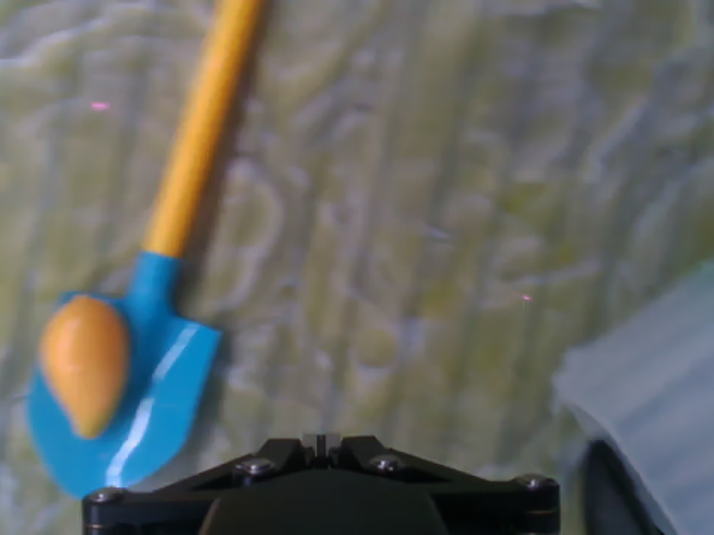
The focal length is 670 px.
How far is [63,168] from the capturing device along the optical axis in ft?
1.330

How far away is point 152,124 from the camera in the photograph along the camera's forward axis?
0.409 metres

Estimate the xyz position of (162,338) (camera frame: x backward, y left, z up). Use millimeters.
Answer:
(-406, 118, -43)

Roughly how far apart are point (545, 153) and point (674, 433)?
0.183 metres

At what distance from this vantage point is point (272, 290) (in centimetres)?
42.5

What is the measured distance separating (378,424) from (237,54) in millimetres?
248

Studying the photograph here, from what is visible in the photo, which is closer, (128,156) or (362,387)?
(128,156)

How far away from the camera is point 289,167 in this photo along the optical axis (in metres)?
0.421

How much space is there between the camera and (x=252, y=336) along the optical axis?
0.426m

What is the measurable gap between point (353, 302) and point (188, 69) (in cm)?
17.8

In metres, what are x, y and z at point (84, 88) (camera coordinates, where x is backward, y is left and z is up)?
(-0.403, 0.166, 0.109)

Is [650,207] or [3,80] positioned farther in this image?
[650,207]

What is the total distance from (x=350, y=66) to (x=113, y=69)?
0.145 meters

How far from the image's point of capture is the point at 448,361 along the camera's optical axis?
0.441 m

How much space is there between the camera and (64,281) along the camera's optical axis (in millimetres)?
410

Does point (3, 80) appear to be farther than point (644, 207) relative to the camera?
No

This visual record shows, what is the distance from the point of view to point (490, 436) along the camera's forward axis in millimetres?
448

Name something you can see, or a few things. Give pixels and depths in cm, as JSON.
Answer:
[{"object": "blade", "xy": [152, 407], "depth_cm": 40.6}]
